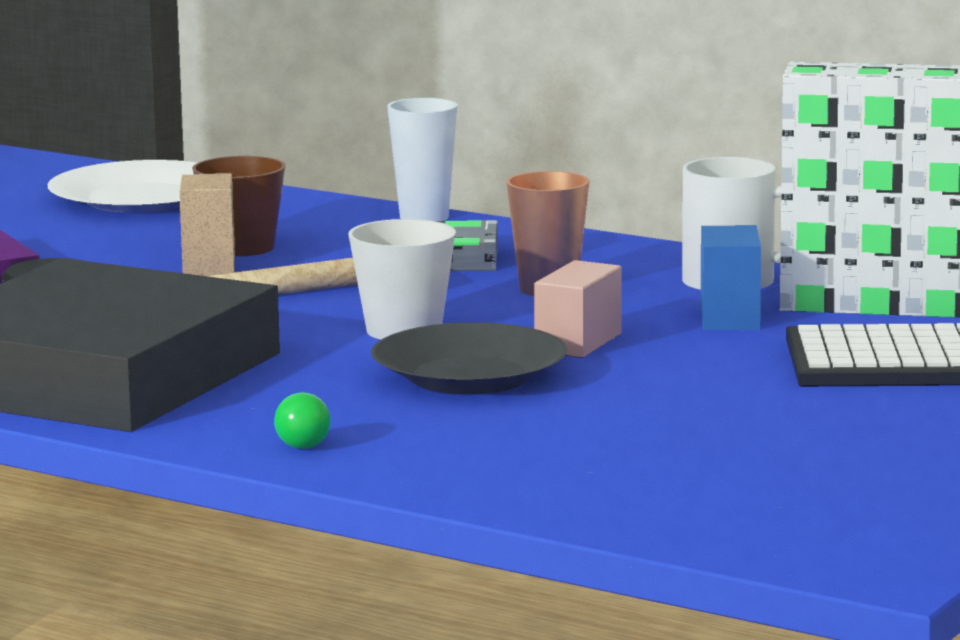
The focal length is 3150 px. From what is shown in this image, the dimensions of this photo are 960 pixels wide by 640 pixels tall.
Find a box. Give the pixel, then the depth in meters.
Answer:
[207,224], 2.841 meters

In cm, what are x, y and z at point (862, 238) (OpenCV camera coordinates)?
(33.0, -7.0, 271.2)

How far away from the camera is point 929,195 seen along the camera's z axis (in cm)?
269.1

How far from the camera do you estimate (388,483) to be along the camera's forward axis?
232.1 cm

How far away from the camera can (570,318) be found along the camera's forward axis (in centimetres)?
261.2

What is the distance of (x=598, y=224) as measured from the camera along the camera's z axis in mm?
5271

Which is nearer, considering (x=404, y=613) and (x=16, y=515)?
(x=404, y=613)

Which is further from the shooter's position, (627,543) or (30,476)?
(30,476)

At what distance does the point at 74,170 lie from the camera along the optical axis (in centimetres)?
320.6

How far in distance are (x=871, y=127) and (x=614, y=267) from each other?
252 mm

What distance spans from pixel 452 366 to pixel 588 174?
105.66 inches

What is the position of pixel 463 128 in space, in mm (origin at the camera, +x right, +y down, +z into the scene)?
(-27, -319, 5235)

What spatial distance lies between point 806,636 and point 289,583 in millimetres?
647

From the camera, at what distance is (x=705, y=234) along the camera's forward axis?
271.0 cm

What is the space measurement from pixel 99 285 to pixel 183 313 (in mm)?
117

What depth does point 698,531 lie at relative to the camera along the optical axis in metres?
2.21

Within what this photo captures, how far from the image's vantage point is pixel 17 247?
2.84 m

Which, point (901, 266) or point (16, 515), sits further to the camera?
point (16, 515)
